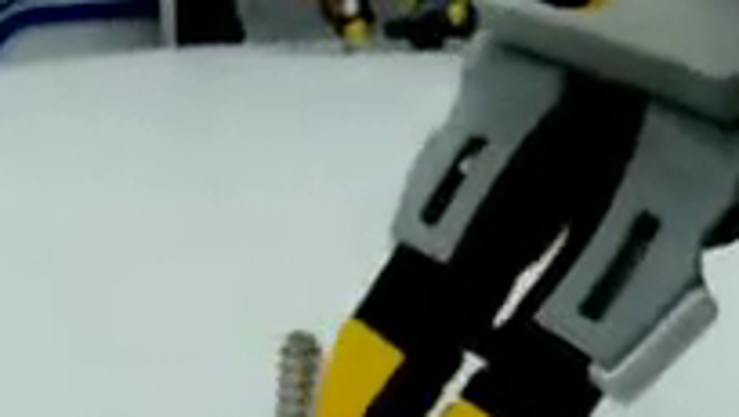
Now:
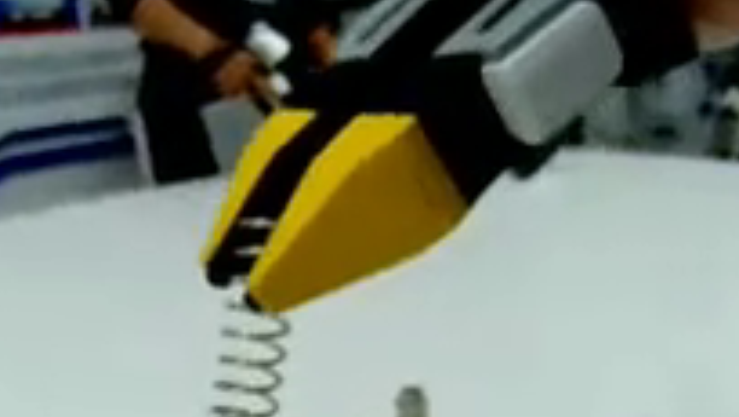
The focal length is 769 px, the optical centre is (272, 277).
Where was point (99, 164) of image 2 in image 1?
[121, 23]
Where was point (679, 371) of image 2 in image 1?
hidden
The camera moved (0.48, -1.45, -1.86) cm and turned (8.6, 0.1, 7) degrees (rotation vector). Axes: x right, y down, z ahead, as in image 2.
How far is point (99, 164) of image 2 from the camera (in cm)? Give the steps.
Same point in image 1: (121, 23)
Lens distortion: too large to triangulate
Depth by eye ≈ 263.7 cm
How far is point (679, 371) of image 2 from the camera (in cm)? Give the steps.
Same point in image 1: hidden, so can't triangulate
Depth by eye ≈ 46.7 cm
